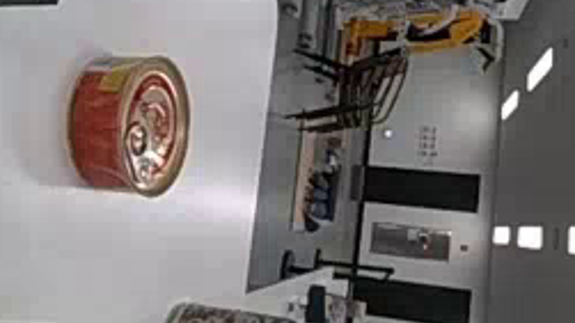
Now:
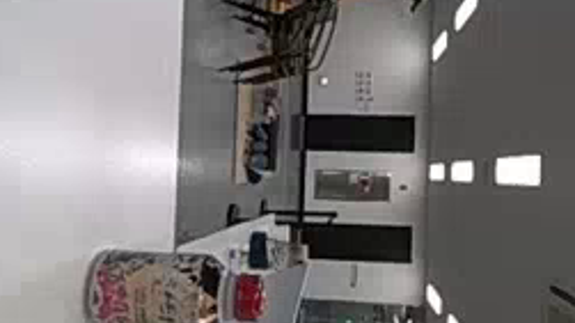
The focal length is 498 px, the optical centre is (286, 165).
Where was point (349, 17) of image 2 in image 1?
[418, 72]
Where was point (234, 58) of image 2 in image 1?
[301, 106]
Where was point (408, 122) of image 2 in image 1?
[473, 181]
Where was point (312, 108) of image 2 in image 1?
[374, 160]
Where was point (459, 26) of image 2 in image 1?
[532, 86]
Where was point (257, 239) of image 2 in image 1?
[316, 292]
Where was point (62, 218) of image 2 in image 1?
[147, 268]
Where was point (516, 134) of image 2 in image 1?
out of view
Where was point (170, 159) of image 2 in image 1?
[249, 209]
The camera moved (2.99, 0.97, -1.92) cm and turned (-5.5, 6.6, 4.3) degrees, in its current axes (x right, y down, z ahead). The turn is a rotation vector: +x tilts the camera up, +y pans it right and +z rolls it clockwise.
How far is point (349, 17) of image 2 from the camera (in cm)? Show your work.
Match in image 1: (418, 72)
Lens distortion: small
With the camera's turn undone = (418, 72) rotated by (5.5, -6.6, -4.3) degrees = (351, 17)
Parallax in x = 351 - 349 = 2 px, too small to triangulate
Depth ≈ 1067.8 cm
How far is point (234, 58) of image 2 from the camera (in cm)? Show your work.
Match in image 1: (301, 106)
Lens distortion: small
With the camera's turn undone = (301, 106) rotated by (5.5, -6.6, -4.3) degrees = (237, 58)
Parallax in x = 237 - 234 = 3 px, too small to triangulate
Depth ≈ 461.9 cm
